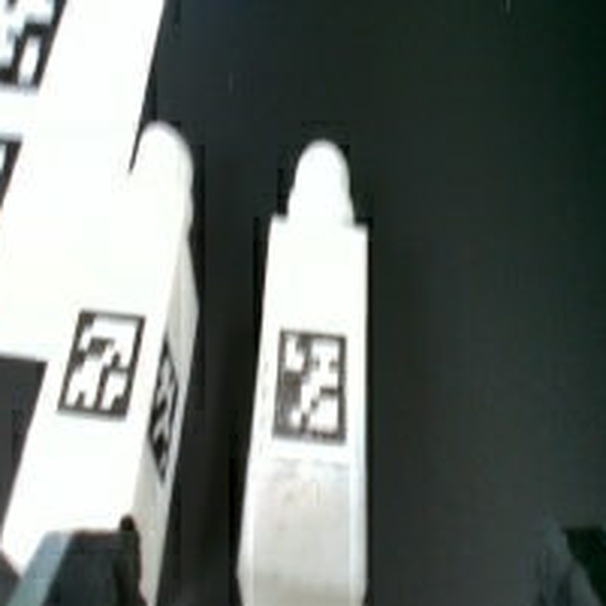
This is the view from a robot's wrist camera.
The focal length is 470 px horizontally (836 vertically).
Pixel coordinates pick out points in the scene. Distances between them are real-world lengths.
Prompt: how far away is pixel [167, 387] from pixel [22, 230]
A rough figure will do.
Response: 3 in.

Prompt: Pick the nearer of pixel [209, 486] and pixel [553, 107].
Response: Pixel [209, 486].

Prompt: Does pixel [306, 426] lie beyond 3 in of the camera? (Y/N)
Response: Y.

Prompt: Estimate the camera's range to pixel [333, 495]. A rough figure will do.
Response: 5 in.

